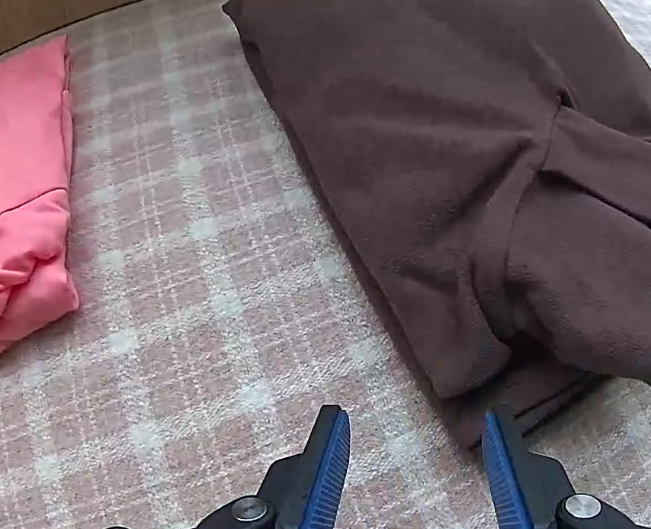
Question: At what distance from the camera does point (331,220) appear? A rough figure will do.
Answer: 24 cm

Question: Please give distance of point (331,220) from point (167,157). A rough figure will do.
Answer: 11 cm

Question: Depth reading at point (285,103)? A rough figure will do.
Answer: 26 cm

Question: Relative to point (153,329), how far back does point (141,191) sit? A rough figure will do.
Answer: 4 cm

